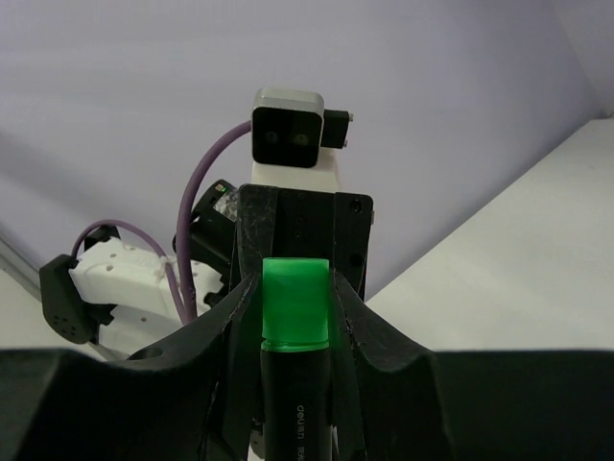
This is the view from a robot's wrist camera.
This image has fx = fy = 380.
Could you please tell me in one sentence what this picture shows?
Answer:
A black gripper holds a dark, marker-like object with a green end, with a white and black robot arm behind it.
Can you tell how far the green cap at (295, 303) is from the camera? Report lengths in inches. Just the number.
Answer:
5.3
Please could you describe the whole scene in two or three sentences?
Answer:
In the foreground, two black gripper fingers hold an upright dark object with a bright green top and some small lettering on its body. Behind it is a white and black robot arm with purple cables. The background is a plain pale grey surface beside a whiter one, and it looks mostly empty.
Estimate the camera's range to the point at (132, 40). Report lengths in inches. Just the number.
Answer:
23.7
How much distance separates the camera from the point at (463, 16)? Report lengths in inches. Just the number.
Answer:
25.5
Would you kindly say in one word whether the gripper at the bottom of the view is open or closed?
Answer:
Closed
